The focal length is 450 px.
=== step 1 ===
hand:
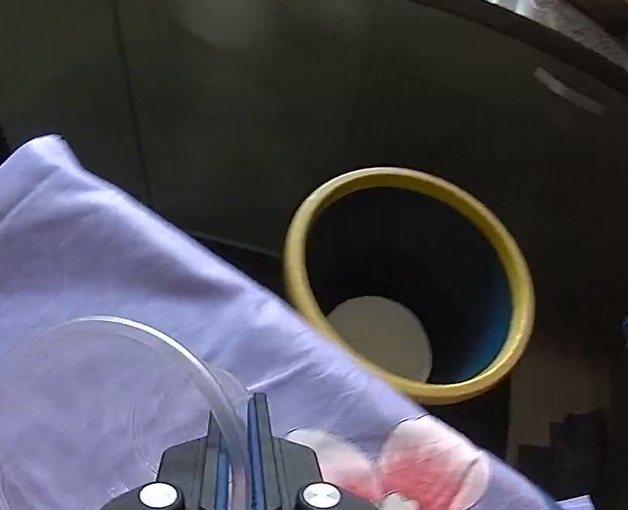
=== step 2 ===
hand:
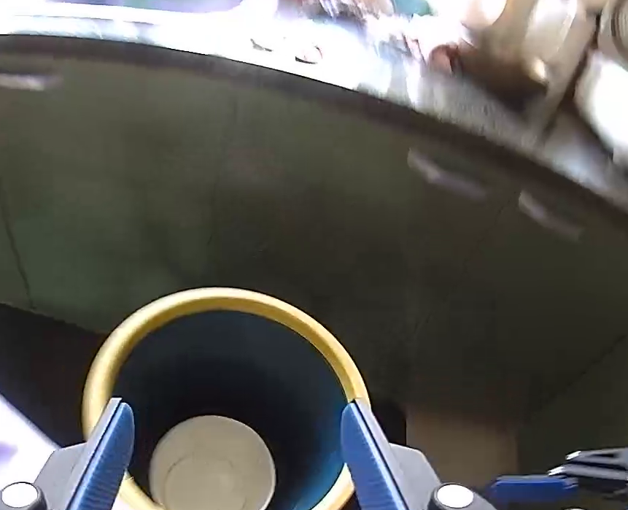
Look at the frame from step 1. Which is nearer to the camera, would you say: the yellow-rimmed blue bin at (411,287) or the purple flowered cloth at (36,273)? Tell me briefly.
Should be the purple flowered cloth.
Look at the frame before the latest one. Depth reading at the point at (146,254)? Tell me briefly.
Roughly 28.5 cm from the viewpoint.
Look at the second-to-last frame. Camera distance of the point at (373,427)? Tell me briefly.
25.0 cm, roughly.
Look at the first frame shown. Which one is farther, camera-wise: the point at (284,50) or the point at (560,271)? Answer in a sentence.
The more distant is the point at (560,271).
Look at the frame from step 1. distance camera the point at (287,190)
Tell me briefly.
Looks like 88.6 cm.
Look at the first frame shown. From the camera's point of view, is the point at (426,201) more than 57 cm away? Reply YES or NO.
NO
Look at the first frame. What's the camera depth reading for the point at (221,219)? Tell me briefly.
Depth: 101.7 cm.
